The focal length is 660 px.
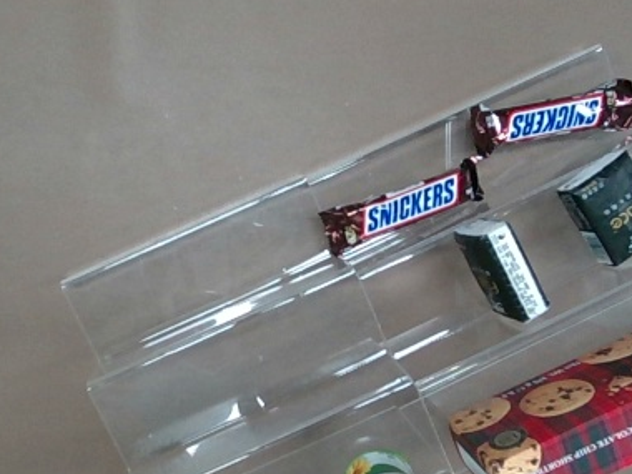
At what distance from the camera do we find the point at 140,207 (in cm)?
56.4

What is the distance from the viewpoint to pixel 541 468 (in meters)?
0.388

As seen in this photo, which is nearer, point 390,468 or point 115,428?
point 390,468

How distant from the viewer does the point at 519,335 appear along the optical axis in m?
0.555

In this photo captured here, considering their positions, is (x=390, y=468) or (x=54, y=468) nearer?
(x=390, y=468)

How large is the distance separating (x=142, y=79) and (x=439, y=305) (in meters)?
0.326

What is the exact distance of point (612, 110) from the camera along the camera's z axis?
0.558 m

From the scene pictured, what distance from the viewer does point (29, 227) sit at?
0.556 m

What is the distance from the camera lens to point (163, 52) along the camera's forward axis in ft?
1.850

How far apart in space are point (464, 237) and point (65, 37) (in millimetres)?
364

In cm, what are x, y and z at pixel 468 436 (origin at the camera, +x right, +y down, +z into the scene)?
(10.7, 14.0, 45.8)

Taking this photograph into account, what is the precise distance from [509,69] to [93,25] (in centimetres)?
35.6

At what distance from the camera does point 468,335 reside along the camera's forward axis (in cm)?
59.5

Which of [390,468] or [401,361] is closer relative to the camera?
[390,468]

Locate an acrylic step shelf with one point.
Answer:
[411,326]

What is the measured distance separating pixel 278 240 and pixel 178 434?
0.634ft

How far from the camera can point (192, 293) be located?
22.44 inches

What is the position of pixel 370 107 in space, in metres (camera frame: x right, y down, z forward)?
(0.046, -0.112, 0.584)
